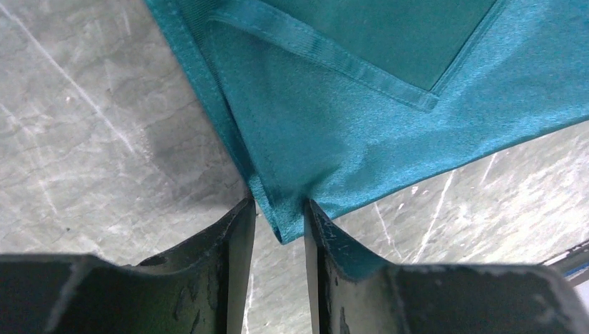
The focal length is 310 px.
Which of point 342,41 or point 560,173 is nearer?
point 342,41

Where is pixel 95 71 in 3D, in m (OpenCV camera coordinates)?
(-0.064, -0.031, 0.098)

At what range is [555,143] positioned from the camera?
0.678ft

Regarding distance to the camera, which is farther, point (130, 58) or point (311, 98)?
point (311, 98)

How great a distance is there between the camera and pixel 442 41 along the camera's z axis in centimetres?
12.9

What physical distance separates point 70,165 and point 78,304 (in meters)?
0.102

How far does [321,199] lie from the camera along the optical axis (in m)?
0.158

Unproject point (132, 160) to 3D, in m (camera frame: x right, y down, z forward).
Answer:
(-0.064, -0.003, 0.119)

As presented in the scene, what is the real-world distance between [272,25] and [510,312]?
3.95 inches

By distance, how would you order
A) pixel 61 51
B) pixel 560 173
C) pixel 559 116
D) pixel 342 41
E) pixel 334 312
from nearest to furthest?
pixel 334 312, pixel 61 51, pixel 342 41, pixel 559 116, pixel 560 173

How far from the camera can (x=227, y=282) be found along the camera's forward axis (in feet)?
0.284

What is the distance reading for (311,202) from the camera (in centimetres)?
13.5

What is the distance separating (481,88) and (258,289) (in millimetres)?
170

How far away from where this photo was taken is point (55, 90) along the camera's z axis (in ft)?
0.319

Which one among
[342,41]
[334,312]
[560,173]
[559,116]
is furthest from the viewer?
[560,173]

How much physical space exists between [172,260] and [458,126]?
0.150 metres

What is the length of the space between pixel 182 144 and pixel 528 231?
0.305 meters

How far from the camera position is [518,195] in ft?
0.764

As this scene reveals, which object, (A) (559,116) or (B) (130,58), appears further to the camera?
(A) (559,116)

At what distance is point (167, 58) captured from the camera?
0.102 m

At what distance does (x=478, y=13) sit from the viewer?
127mm

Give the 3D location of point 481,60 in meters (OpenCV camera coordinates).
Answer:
(0.087, -0.049, 0.142)

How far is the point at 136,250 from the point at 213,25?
4.31 inches
